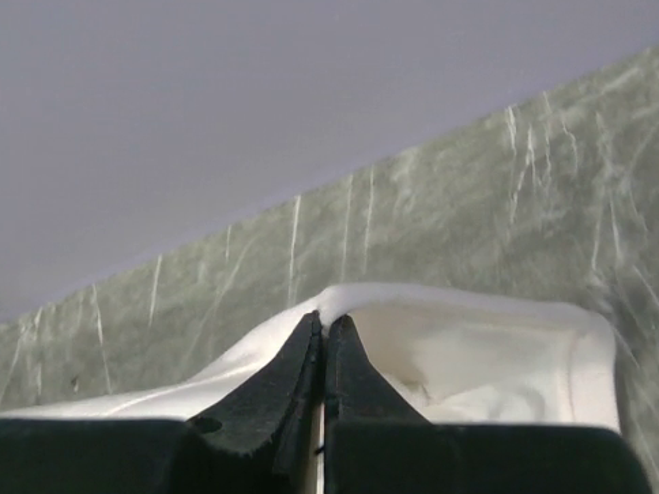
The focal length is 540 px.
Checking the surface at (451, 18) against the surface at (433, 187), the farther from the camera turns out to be the surface at (433, 187).
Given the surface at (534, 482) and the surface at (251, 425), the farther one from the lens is the surface at (251, 425).
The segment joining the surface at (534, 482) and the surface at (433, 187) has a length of 32.6 cm.
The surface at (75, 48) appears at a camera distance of 24.4 cm.
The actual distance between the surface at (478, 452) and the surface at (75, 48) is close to 26.6 cm.
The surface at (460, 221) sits 33.3 cm from the camera.
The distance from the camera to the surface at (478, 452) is 3.2 cm.
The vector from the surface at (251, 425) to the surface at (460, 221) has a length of 27.7 cm.
